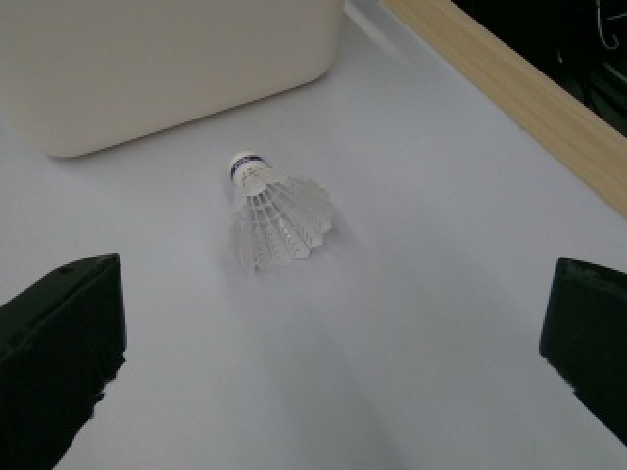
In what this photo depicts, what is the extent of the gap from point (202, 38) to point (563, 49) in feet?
4.575

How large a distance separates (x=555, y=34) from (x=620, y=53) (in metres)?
0.189

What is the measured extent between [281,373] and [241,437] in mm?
38

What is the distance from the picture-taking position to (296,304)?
0.827 ft

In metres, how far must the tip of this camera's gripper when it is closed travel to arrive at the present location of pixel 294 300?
0.145

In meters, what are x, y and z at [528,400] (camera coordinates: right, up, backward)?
(0.113, -0.087, -0.230)

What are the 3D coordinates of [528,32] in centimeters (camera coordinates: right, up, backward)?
(60.3, 57.3, -123.0)

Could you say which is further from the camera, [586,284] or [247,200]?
[247,200]

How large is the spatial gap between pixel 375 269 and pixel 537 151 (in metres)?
0.164

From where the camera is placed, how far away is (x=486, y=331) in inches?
9.81

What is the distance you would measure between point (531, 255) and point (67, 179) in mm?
317

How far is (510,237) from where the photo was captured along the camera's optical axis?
0.284 m

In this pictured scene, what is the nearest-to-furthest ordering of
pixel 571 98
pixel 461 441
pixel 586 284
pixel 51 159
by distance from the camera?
pixel 586 284 → pixel 461 441 → pixel 51 159 → pixel 571 98

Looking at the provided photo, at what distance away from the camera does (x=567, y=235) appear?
28.7 centimetres

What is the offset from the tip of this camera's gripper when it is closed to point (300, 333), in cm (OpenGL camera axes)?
(-1.0, -5.0, -13.0)

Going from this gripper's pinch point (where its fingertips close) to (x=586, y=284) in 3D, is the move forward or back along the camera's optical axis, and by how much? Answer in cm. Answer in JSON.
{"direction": "back", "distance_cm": 3.5}

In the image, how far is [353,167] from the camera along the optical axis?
1.015 feet

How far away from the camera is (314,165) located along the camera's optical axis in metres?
0.309

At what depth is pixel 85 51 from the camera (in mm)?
231

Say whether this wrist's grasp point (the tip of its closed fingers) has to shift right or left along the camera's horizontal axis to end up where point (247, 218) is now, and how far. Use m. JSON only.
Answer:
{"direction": "left", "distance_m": 0.044}

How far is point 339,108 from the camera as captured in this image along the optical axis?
340 mm

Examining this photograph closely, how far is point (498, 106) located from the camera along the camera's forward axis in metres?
0.365

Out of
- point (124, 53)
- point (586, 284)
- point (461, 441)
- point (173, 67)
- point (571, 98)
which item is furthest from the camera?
point (571, 98)

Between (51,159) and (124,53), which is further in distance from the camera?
(51,159)

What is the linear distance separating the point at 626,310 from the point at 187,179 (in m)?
0.270

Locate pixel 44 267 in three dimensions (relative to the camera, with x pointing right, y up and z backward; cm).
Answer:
(-16.8, -2.0, -25.5)

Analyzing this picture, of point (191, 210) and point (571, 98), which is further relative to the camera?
point (571, 98)
